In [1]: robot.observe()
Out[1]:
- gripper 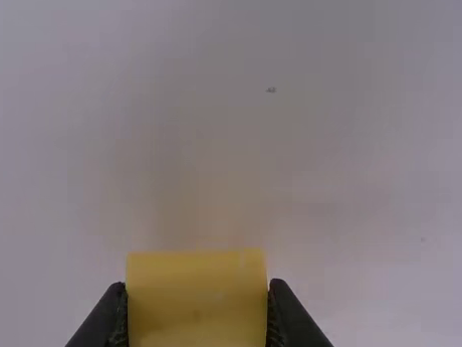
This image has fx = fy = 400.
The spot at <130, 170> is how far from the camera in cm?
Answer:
11.6 cm
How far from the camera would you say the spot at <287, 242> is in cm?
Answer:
12.8 cm
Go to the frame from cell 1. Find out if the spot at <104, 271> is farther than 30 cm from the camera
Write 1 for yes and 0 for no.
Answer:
0
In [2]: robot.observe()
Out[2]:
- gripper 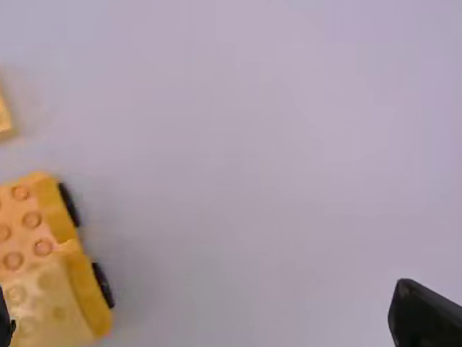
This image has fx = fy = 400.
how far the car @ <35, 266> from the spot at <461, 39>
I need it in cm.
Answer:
34.2 cm
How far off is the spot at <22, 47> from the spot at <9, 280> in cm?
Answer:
13.9 cm
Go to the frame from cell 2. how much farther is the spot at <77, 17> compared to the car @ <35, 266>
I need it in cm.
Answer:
5.0 cm
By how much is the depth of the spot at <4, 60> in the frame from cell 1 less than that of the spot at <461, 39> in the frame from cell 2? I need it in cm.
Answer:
22.0 cm
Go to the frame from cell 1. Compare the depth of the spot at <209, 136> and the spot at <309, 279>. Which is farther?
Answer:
the spot at <309, 279>
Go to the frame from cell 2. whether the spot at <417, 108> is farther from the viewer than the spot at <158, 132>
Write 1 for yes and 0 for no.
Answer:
1
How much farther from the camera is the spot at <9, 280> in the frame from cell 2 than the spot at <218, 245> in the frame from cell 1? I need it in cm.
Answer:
4.8 cm
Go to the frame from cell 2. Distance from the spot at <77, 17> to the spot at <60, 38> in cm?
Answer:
1.8 cm
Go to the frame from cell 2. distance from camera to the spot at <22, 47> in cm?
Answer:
22.7 cm
